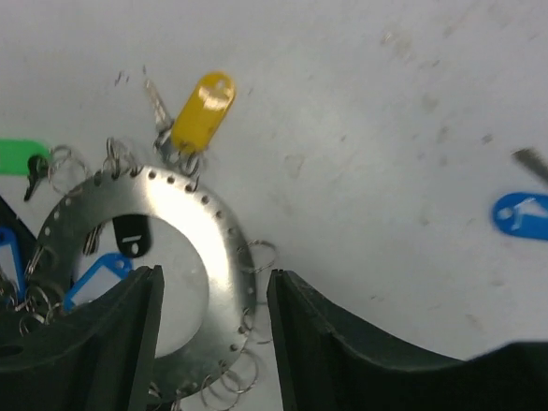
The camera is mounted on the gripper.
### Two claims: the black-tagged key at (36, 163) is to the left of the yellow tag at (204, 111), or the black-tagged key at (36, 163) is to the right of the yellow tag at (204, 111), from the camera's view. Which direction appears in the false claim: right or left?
right

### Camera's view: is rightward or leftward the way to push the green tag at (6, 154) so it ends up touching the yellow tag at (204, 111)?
rightward

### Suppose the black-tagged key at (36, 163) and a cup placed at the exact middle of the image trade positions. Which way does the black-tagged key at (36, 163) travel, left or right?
right

